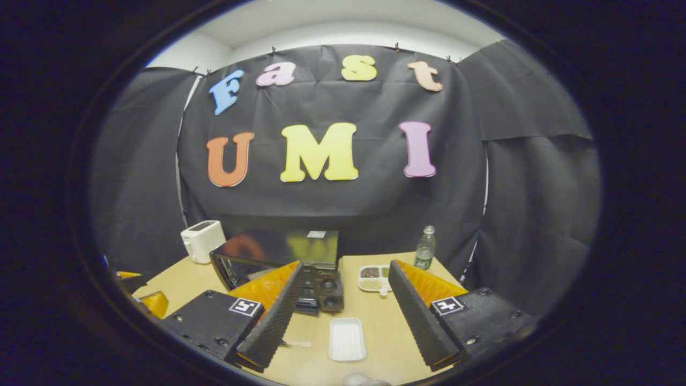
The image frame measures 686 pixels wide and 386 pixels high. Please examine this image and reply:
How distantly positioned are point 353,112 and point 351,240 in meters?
0.652

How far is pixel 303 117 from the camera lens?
2.240 feet

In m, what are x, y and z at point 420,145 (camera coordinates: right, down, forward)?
(0.344, -0.262, 0.684)

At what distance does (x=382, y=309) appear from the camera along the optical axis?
0.349 m

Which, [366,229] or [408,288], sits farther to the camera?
[366,229]

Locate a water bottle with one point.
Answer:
(425, 254)

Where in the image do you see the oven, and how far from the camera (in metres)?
(278,252), 0.365 metres

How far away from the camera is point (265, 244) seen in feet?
1.325

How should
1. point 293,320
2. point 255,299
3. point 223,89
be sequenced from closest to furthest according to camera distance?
point 255,299, point 293,320, point 223,89

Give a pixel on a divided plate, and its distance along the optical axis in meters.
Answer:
(375, 279), 0.480 meters

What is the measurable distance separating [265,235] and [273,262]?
0.591 feet

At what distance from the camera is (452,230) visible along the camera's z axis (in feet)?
2.432

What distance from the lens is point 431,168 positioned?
694 millimetres

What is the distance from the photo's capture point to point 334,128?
2.271 feet

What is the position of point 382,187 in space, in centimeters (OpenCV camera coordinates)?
(16.2, -4.0, 70.8)

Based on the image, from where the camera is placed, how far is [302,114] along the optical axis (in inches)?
26.82

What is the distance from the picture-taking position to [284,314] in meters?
0.077

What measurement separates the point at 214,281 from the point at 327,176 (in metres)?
0.675

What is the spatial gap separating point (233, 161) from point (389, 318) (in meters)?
0.928
